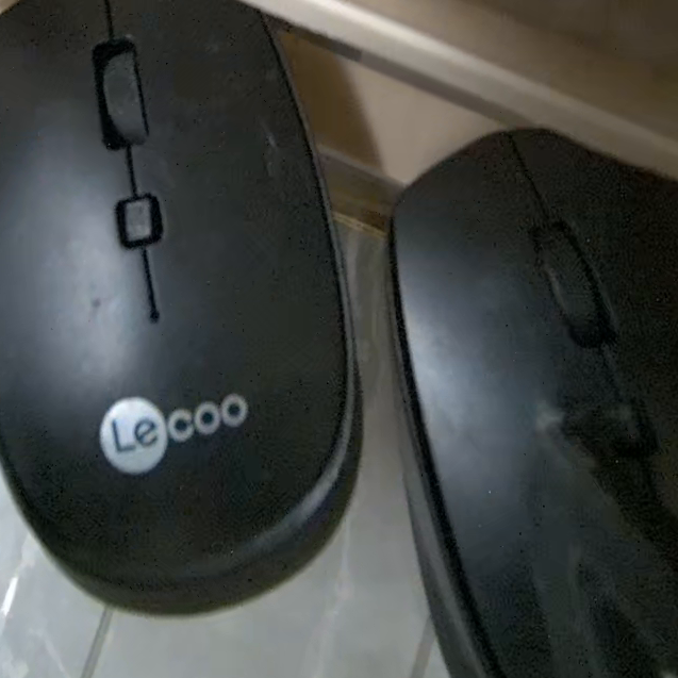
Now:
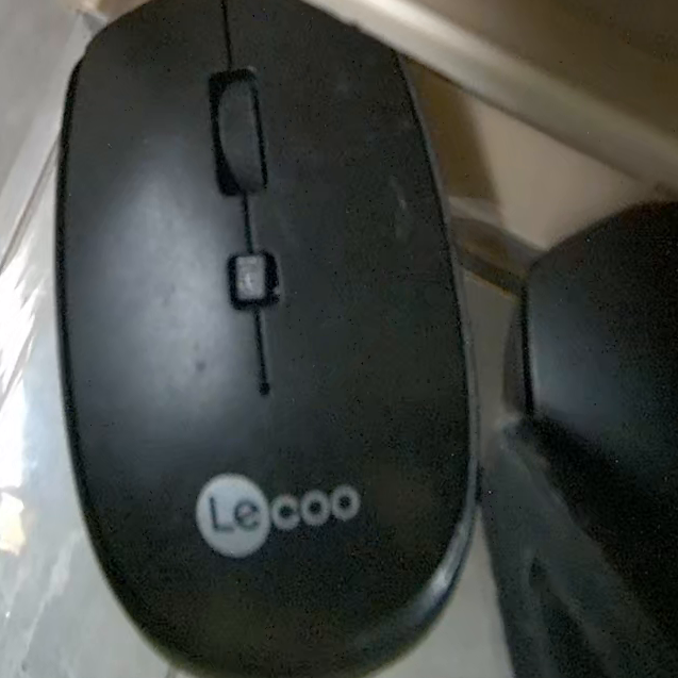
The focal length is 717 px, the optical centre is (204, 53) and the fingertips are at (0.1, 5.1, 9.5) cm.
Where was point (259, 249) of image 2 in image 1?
[143, 193]
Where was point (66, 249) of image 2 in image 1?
out of view
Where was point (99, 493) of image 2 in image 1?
[11, 434]
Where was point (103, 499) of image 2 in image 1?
[16, 439]
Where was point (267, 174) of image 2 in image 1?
[148, 127]
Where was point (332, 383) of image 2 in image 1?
[215, 304]
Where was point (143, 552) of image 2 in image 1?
[54, 483]
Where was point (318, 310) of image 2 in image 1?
[199, 240]
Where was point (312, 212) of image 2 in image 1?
[190, 155]
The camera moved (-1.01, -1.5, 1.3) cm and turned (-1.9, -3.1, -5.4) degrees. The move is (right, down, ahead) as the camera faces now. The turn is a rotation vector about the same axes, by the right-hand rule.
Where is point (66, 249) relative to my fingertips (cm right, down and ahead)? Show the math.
Same point in image 1: out of view, so can't triangulate
Estimated depth ~ 10.1 cm
Right of the camera ~ -2.0 cm
Down from the camera ~ 2.6 cm
From the fingertips = (right, down, depth) - fingertips = (-2.0, 2.6, 10.1) - (0.1, 5.1, 9.5) = (-2.1, -2.5, 0.6) cm
Between the fingers? no
